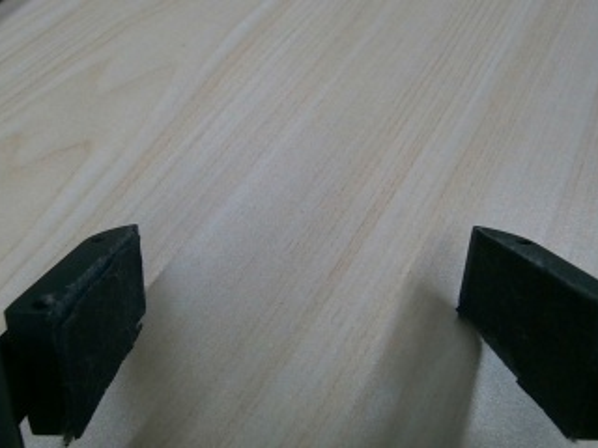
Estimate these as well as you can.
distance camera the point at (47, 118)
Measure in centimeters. about 12.7 cm
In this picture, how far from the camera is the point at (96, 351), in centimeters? about 6.8 cm
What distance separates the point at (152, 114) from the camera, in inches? about 5.1 in
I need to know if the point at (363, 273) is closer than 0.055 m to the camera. no
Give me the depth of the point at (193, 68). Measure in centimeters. about 14.2 cm
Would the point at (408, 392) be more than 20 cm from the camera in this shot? no
